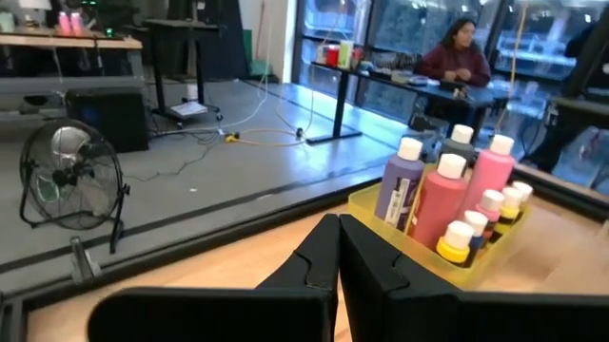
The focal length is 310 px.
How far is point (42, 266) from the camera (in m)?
1.40
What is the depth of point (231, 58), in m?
4.99
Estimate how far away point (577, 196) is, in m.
0.65
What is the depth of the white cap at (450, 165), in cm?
34.9
